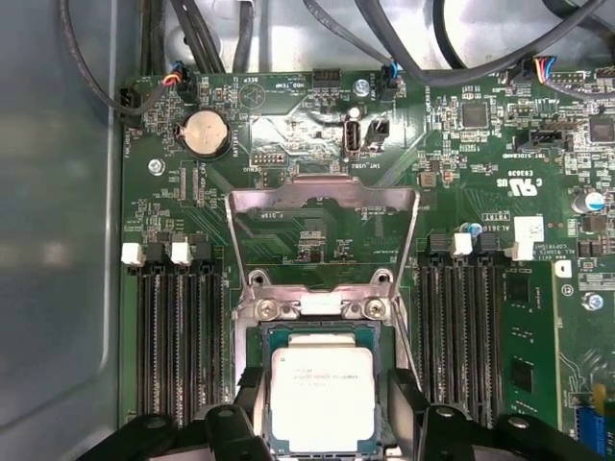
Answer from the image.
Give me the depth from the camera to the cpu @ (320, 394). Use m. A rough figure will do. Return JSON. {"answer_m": 0.16}
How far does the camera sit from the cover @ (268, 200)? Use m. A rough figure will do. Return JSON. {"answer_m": 0.17}
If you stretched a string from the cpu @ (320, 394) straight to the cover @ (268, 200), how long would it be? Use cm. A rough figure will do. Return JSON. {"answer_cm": 9}
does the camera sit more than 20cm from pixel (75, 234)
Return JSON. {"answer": false}
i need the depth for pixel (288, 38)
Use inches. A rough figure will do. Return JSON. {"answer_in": 8}
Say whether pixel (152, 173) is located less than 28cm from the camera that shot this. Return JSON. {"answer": true}
